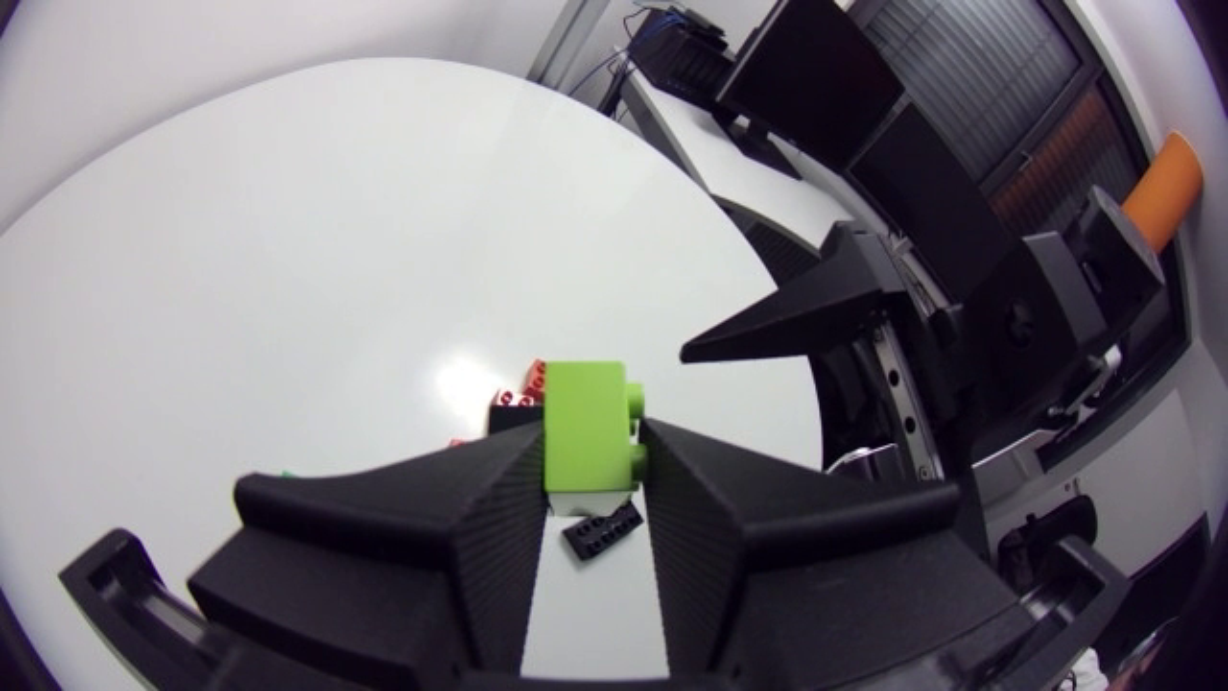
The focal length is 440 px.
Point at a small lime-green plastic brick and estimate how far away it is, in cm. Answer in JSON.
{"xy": [595, 404], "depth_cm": 11.0}
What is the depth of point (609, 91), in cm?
126.5
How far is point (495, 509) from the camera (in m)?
0.066
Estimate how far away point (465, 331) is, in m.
0.392
